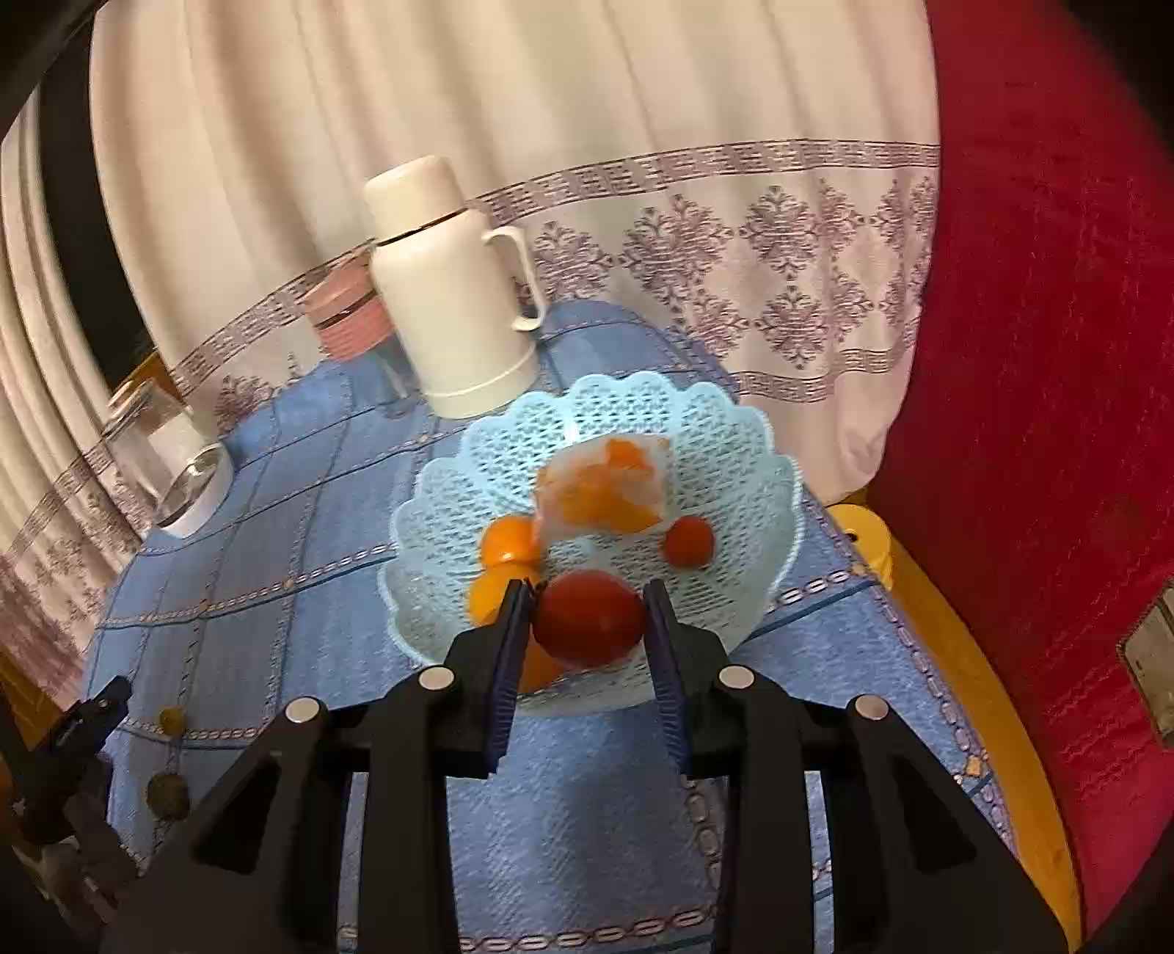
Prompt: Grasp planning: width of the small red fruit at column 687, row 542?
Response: Approximately 2.7 centimeters.

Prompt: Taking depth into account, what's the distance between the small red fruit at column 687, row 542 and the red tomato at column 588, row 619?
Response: The distance is about 12.8 centimeters.

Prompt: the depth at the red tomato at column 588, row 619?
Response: I'd estimate 10.4 centimeters.

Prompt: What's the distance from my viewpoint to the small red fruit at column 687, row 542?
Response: 22.0 centimeters, roughly.

